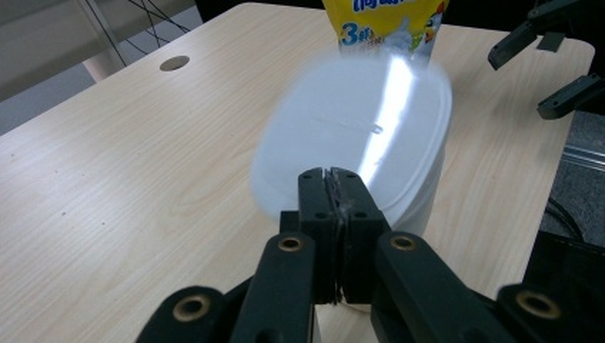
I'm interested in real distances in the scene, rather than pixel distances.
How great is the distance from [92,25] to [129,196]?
135.9cm

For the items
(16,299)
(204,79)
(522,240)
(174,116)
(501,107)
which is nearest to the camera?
(522,240)

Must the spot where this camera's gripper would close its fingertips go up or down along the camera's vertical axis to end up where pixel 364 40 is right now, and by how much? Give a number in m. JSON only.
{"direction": "up", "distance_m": 0.124}

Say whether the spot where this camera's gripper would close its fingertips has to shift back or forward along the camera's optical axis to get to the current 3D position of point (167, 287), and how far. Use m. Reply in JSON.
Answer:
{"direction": "forward", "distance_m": 0.118}

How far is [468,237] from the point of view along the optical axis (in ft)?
0.734

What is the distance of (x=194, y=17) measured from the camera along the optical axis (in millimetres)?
1467

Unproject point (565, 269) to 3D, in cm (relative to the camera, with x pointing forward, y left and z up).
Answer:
(35.4, -30.6, -11.4)

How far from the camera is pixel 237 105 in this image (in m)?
0.390

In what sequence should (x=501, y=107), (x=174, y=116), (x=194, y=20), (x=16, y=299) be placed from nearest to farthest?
(x=16, y=299)
(x=501, y=107)
(x=174, y=116)
(x=194, y=20)

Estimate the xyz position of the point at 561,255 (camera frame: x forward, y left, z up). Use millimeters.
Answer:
(370, -315, -102)

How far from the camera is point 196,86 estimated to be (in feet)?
1.441

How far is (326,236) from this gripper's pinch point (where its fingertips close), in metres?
0.035

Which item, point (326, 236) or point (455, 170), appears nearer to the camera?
point (326, 236)

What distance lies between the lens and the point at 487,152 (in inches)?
10.89

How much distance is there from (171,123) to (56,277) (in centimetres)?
20.1

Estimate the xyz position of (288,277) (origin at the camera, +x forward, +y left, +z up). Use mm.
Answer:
(60, 2, -21)

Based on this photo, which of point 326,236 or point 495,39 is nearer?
point 326,236

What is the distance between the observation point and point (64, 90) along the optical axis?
1360 millimetres

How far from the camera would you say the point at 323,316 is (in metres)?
0.201

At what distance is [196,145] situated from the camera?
1.133 feet

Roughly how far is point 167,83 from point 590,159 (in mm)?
1260

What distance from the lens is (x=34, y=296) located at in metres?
0.240

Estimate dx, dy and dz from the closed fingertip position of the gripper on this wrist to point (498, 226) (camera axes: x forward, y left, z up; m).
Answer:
(0.114, -0.135, -0.034)

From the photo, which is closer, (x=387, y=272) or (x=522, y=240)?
(x=387, y=272)

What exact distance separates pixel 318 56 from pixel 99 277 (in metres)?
0.372
